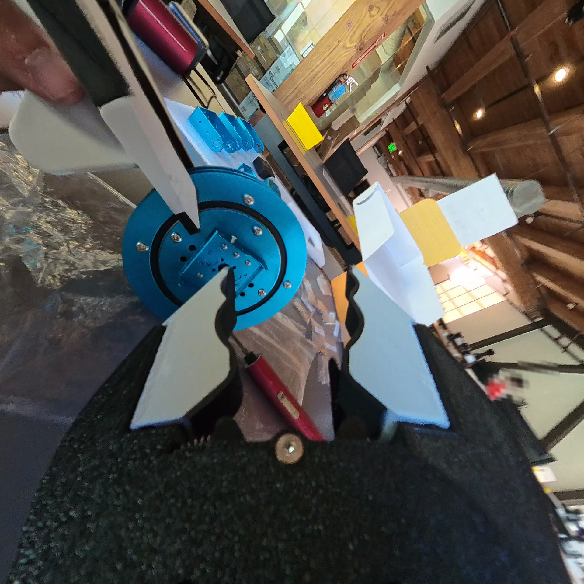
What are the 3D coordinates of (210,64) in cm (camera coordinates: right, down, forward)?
(-62.6, -174.1, 187.1)

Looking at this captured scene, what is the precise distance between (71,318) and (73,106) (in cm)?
10.7

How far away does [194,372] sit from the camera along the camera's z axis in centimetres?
7.3

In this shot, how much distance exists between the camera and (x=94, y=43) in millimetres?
84

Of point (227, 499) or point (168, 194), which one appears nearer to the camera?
point (227, 499)

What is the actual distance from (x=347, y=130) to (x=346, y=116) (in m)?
0.21

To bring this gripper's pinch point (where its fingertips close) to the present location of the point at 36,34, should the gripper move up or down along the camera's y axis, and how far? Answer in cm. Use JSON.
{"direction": "up", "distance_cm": 7.8}

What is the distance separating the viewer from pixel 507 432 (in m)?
0.06

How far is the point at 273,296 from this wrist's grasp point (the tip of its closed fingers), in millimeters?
48

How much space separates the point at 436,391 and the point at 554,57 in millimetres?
5236

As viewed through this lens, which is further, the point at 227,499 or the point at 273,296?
the point at 273,296

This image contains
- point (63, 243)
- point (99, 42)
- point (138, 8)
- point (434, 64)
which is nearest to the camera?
point (99, 42)

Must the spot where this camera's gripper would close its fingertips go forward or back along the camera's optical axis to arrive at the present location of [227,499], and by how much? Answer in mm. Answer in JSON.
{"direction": "back", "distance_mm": 108}

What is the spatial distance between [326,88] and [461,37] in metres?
4.35

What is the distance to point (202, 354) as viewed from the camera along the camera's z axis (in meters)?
0.08

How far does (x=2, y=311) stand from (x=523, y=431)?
7.818 feet

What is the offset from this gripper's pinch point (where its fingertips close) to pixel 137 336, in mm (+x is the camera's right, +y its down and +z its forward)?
(-104, 45, 14)

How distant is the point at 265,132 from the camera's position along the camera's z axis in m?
1.20

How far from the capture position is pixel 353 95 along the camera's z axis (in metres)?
3.55

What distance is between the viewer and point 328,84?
6.898 ft

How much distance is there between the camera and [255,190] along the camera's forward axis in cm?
14.7

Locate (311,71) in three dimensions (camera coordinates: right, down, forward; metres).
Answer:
(0.161, -1.870, 2.079)

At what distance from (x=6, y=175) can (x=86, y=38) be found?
0.423 feet

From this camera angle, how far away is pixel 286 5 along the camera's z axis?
3.15 m

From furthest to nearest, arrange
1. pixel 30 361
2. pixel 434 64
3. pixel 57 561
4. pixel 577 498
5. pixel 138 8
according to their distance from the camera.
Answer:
pixel 434 64 > pixel 577 498 > pixel 138 8 > pixel 30 361 > pixel 57 561

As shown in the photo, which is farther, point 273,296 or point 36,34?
point 273,296

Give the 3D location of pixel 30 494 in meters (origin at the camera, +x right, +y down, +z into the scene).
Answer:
(-0.110, 0.085, 0.103)
